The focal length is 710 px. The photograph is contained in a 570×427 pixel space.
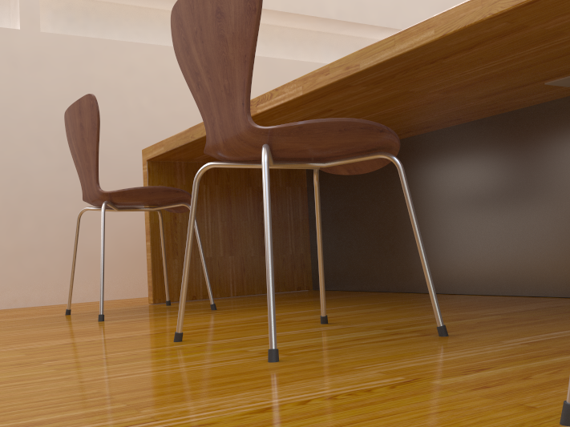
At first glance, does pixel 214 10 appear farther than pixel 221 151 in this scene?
No

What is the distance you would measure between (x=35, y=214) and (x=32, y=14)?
34.9 inches

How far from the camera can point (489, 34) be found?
52.0 inches

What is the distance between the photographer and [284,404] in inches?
31.5

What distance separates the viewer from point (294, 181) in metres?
3.11

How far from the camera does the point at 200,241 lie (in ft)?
7.61

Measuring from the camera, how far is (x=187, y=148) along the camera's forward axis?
2.54 meters

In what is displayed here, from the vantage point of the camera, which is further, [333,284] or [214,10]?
[333,284]

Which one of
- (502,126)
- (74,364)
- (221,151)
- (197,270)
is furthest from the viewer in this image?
(197,270)

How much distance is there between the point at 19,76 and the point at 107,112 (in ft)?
1.30

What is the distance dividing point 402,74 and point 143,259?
204 centimetres

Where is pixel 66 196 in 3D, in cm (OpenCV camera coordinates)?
(-97, -7, 320)

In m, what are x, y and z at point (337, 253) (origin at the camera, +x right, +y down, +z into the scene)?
(0.22, 0.17, 2.94)

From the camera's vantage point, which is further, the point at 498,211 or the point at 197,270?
the point at 197,270

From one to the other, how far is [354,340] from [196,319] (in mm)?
771

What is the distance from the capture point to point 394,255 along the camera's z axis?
2612mm

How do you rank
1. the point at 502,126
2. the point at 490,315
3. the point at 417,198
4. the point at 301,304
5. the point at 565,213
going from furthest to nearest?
the point at 417,198
the point at 301,304
the point at 502,126
the point at 565,213
the point at 490,315

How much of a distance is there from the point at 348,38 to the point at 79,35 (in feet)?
5.29

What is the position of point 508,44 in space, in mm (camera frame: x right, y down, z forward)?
(444, -336, 1395)

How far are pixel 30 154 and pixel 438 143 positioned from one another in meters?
1.79

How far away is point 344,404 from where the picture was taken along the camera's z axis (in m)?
0.78

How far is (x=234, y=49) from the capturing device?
1257 mm

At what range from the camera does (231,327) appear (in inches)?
67.2
